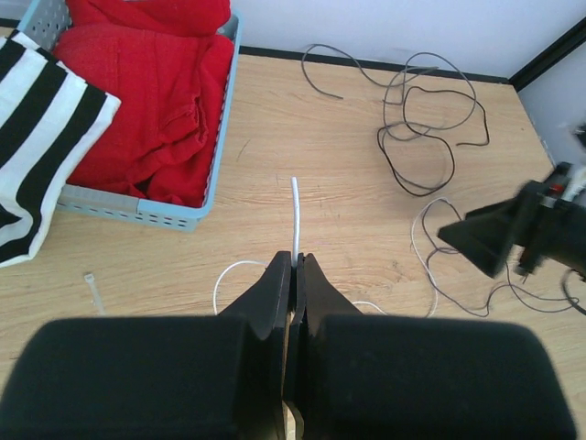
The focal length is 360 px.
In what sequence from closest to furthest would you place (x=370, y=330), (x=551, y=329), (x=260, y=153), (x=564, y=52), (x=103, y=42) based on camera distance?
(x=370, y=330), (x=103, y=42), (x=260, y=153), (x=551, y=329), (x=564, y=52)

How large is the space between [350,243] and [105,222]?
0.298 m

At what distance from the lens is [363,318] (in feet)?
0.111

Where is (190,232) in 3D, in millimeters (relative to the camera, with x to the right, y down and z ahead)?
(-116, 15, 413)

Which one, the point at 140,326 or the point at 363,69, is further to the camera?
the point at 363,69

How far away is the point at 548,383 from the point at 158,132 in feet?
1.350

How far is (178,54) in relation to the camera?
42.3 centimetres

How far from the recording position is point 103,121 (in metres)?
0.350

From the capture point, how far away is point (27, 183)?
29.0 centimetres

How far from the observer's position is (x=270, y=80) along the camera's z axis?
0.543 meters

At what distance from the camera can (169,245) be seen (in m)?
0.400

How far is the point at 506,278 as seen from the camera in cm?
55.5

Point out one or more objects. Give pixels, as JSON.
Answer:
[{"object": "wires", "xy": [423, 192]}, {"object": "zip tie", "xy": [296, 215]}]

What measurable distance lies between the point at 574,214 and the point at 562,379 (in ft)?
1.130

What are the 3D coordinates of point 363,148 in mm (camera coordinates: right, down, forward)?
(114, -111, 555)

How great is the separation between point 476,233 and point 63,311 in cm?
41.9

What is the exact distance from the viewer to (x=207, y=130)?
0.385 m

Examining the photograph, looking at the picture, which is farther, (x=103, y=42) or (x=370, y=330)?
(x=103, y=42)
